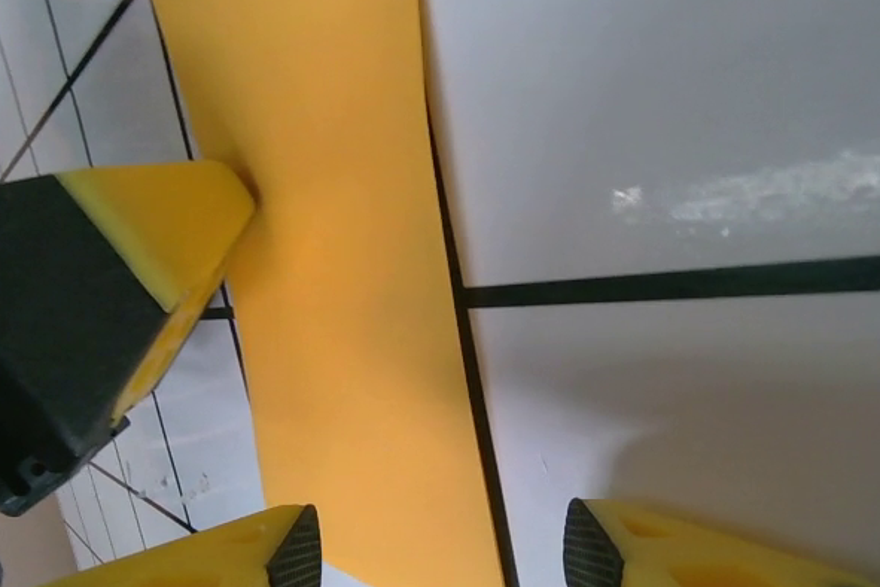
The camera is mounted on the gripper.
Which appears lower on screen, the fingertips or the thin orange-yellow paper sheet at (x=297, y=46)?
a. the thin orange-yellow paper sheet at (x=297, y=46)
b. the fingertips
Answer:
b.
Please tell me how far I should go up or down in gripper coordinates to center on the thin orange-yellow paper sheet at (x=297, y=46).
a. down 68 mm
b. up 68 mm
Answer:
b.
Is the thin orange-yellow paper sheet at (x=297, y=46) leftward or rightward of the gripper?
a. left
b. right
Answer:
a.
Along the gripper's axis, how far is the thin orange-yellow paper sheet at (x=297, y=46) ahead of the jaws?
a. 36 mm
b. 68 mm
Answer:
b.
